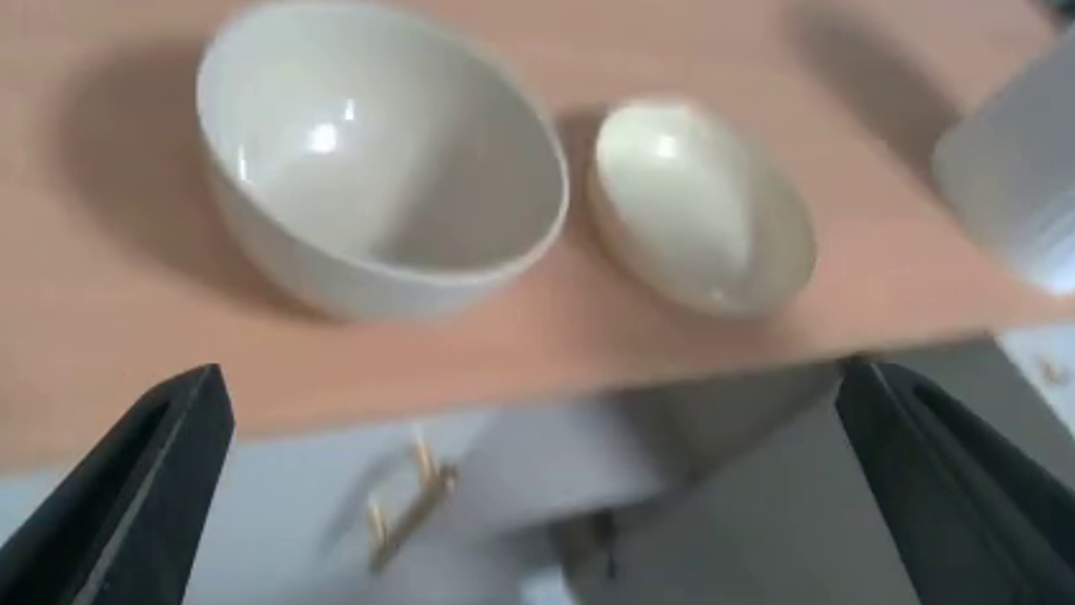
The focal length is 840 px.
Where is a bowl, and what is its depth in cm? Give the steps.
Location: (702, 224)
Edge pixels: (594, 143), (806, 284)
Apparent size = sqrt((806 - 594)^2 + (284 - 143)^2) = 255 px
Actual size: about 13.7 cm
Depth = focal length * actual size / apparent size = 840 * 13.7 / 255 = 45.1 cm
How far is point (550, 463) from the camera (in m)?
0.80
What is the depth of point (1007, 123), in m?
0.56
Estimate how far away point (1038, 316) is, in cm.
58.6
